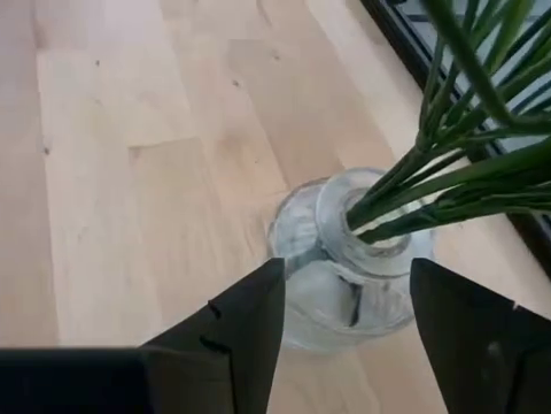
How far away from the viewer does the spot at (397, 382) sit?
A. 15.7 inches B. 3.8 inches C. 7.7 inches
C
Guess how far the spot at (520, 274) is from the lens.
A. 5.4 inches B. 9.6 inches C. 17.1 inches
B
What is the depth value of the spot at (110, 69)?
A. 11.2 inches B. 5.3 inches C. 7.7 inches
A
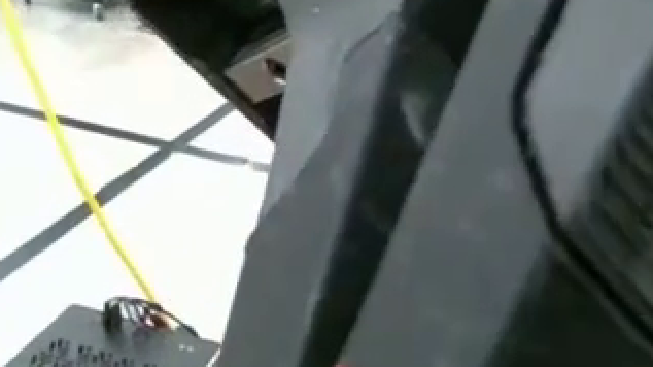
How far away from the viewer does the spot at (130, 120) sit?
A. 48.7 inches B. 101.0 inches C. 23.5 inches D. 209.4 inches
B
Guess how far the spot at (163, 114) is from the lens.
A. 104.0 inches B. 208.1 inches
A
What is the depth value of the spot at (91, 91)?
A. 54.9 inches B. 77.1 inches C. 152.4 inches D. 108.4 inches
D
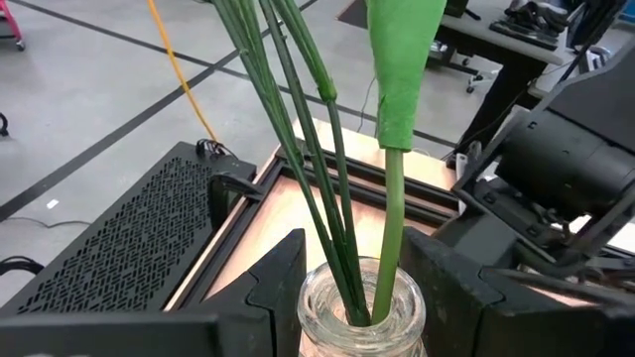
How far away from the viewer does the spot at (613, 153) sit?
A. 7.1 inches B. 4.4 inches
A
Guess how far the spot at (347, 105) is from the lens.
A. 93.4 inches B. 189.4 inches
A
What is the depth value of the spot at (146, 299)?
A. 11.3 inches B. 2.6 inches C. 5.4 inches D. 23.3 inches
D
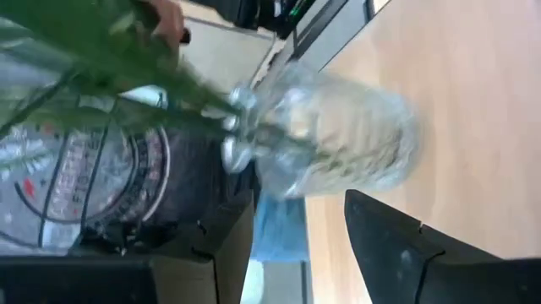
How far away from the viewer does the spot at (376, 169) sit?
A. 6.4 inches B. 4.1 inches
A
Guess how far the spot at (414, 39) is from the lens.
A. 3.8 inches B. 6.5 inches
B
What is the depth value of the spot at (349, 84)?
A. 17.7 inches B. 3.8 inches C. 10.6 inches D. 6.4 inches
D
